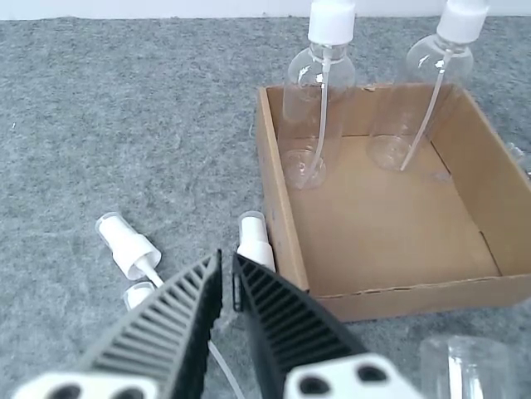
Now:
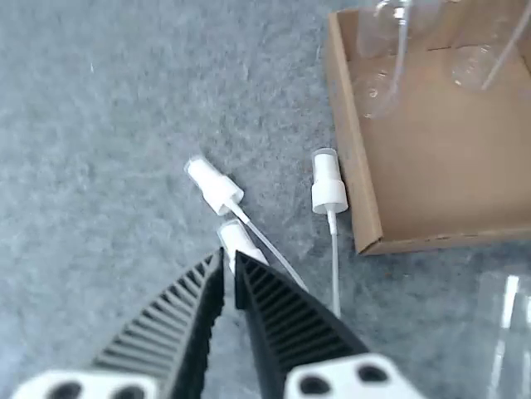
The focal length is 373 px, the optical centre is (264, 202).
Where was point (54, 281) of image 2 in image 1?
out of view
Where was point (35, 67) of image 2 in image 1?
out of view
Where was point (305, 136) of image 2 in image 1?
[234, 203]
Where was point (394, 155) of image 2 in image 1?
[322, 225]
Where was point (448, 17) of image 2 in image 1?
[366, 105]
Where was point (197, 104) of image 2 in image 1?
[123, 166]
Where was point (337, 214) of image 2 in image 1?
hidden
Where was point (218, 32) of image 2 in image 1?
[155, 105]
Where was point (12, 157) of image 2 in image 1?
out of view
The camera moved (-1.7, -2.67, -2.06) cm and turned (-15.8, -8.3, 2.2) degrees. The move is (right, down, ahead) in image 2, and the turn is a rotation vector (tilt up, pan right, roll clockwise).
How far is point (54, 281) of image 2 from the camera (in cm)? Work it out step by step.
Same point in image 1: out of view, so can't triangulate
Depth by eye: about 28.0 cm
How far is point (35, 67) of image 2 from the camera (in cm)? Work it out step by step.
Same point in image 1: out of view, so can't triangulate
Depth by eye: about 36.7 cm
